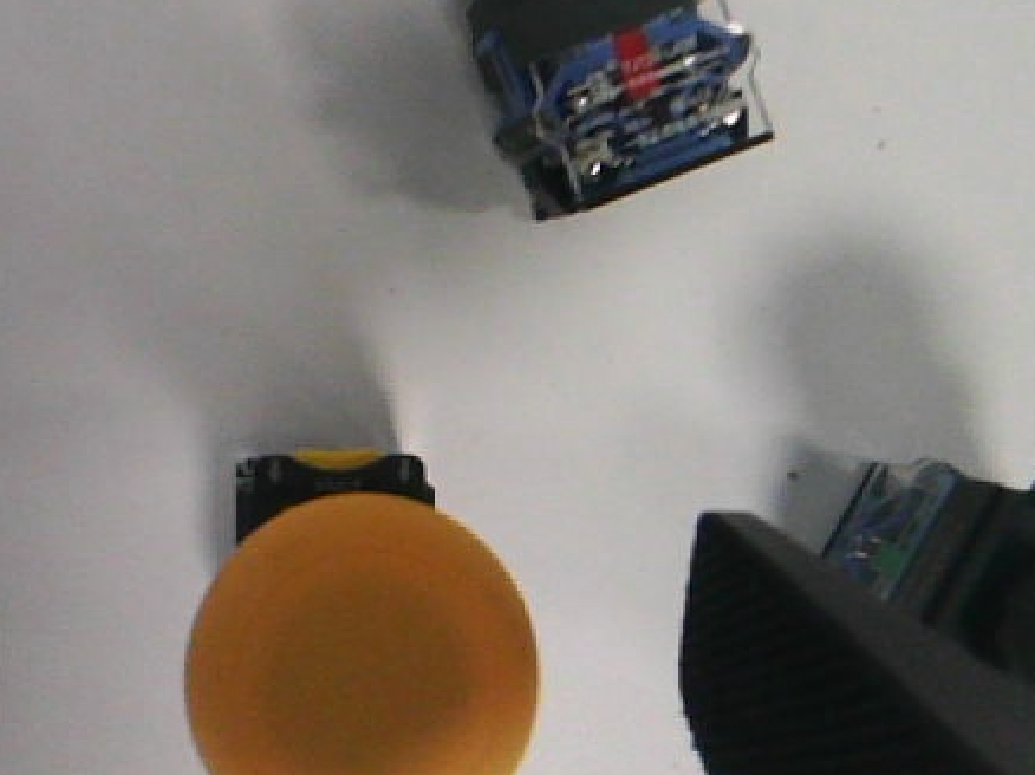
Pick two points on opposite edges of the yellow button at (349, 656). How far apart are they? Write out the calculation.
Real size ≈ 4.0 cm
Endpoints: (185, 656), (537, 656)
Apparent size = 537 − 185 = 352 px
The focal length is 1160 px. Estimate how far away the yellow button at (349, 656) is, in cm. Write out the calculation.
Depth = focal length × real size ÷ apparent size = 1160 × 4.0 ÷ 352 = 13.2 cm
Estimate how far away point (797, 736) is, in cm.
9.0
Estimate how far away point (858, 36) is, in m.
0.22
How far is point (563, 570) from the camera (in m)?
0.21
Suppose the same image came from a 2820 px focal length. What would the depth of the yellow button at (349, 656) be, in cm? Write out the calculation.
Depth = focal length × real size ÷ apparent size = 2820 × 4.0 ÷ 352 = 32.0 cm
